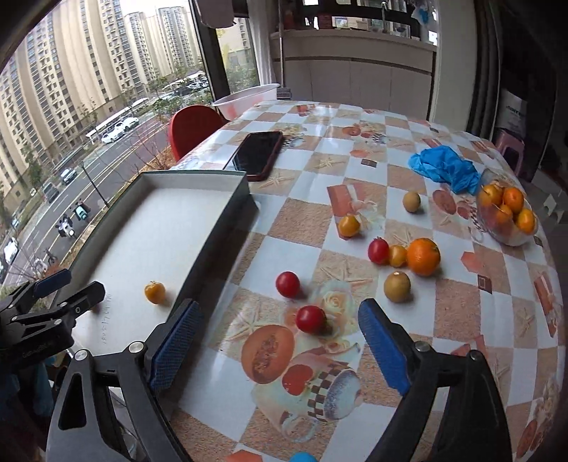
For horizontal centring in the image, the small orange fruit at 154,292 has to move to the right.
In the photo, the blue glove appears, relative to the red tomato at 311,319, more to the right.
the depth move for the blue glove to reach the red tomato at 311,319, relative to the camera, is closer
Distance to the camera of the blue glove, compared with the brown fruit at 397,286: farther.
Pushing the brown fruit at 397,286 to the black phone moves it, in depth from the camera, farther
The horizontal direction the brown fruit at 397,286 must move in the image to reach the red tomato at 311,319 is left.
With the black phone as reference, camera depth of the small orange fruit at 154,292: closer.
